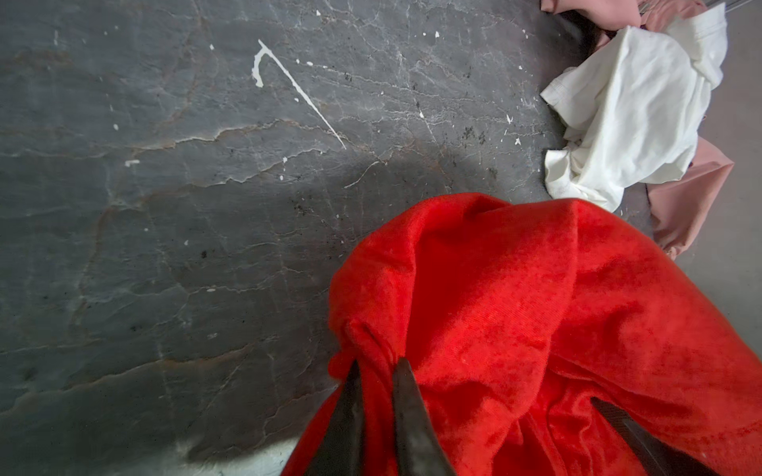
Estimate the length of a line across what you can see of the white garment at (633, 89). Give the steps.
Real size ~ 18.4 cm
Edges: (619, 31), (657, 183)
Size in the image = sqrt((657 - 619)**2 + (183 - 31)**2) = 157 px
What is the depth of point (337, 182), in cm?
16.2
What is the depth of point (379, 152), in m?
0.18
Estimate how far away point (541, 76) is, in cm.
33.5
